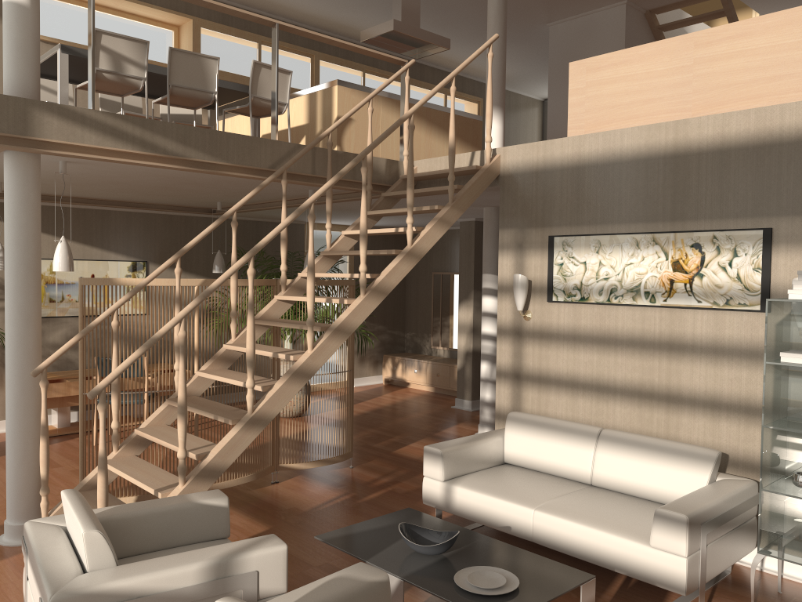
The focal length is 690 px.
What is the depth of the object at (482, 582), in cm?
314.7
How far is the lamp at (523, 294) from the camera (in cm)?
522.9
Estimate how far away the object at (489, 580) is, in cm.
314.7
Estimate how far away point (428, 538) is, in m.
3.429
